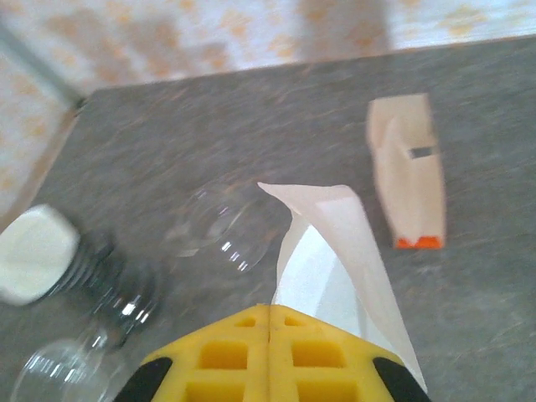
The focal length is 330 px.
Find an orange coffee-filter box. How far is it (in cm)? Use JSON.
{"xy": [406, 172], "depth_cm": 34.1}
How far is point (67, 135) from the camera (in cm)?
75.0
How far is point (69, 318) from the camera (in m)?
0.507
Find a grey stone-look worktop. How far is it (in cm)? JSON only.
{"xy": [209, 125], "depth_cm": 61.2}
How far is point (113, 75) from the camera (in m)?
0.749
